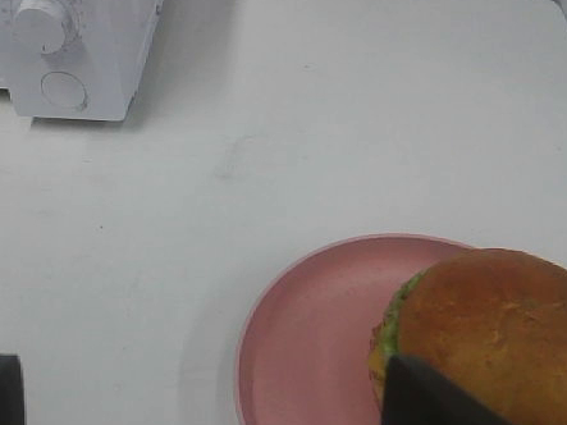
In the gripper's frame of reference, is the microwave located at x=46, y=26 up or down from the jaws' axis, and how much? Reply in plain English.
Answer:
Viewed through the wrist-mounted camera, the microwave is displaced vertically from the gripper's boresight by 1.9 inches up.
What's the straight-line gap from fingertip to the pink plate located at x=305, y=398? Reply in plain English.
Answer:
The distance separating the pink plate from the fingertips is 10.0 inches.
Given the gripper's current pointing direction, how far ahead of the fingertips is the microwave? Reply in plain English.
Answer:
The microwave lies ahead of the gripper tips, along the gripper axis, by 14.4 inches.
